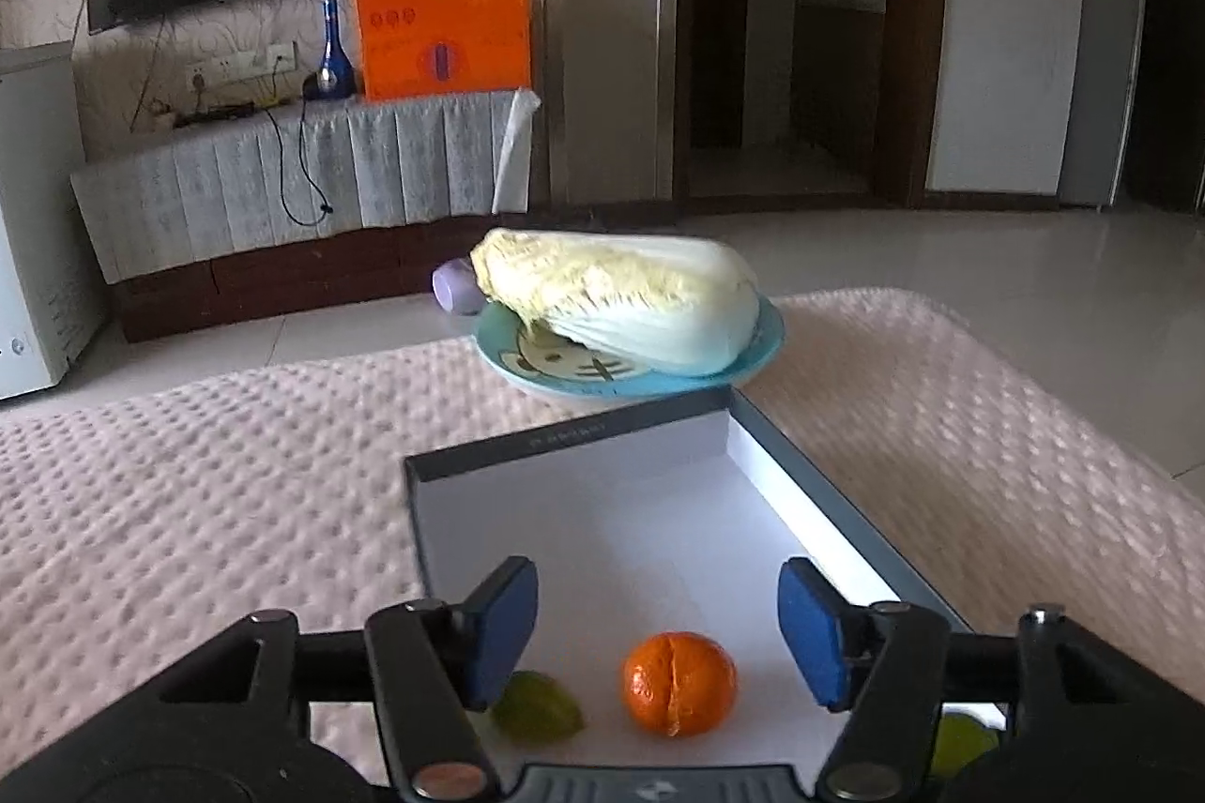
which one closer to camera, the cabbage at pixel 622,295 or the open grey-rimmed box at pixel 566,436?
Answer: the open grey-rimmed box
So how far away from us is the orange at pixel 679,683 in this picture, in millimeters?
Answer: 226 mm
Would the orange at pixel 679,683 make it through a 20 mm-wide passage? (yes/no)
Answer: no
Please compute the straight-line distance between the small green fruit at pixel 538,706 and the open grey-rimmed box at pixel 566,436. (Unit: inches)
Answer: 5.9 in
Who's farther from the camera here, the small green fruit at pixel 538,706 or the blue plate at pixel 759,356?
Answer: the blue plate
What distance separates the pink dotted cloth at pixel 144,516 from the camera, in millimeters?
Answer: 324 mm
